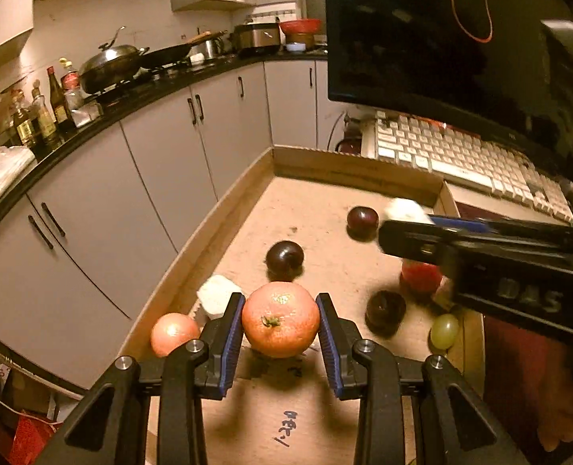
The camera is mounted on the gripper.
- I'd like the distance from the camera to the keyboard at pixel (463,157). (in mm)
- about 266 millimeters
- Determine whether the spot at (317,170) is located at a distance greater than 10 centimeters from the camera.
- yes
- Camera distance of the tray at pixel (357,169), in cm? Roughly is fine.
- about 24 centimeters
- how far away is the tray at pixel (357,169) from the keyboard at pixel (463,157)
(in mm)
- about 178 millimeters
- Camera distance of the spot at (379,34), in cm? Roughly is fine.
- about 25 centimeters
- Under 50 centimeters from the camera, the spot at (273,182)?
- yes
